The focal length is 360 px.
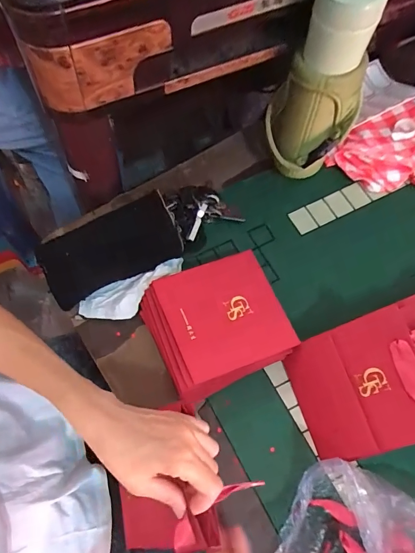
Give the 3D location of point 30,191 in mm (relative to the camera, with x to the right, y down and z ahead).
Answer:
(-544, -238, 1115)

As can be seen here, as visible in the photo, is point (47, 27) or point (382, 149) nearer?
point (47, 27)

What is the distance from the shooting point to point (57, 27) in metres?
0.347

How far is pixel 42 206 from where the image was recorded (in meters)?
1.139

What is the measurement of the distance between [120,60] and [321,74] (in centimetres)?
22.3

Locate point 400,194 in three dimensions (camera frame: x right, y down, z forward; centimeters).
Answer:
(27.5, -10.5, 59.6)

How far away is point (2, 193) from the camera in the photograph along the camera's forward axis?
837mm

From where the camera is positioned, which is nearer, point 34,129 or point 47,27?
point 47,27

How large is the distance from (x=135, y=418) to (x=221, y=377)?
0.475 feet

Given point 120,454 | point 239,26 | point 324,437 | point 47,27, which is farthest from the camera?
point 239,26

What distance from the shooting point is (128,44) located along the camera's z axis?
0.392m

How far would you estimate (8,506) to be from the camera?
347 mm

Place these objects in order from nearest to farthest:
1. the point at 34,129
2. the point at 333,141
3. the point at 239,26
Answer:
the point at 239,26, the point at 333,141, the point at 34,129

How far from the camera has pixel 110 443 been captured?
10.89 inches

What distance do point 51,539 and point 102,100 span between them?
1.710ft

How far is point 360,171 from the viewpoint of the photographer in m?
0.603

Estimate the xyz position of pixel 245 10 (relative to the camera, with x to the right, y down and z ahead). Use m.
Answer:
(0.033, -0.257, 0.431)

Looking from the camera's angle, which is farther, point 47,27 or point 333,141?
point 333,141

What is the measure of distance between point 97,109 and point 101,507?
49.4cm

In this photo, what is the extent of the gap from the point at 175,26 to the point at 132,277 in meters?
0.265

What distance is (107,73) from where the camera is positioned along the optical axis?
1.329 ft

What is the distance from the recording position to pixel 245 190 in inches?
22.68

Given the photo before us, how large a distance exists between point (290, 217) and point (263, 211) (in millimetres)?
41
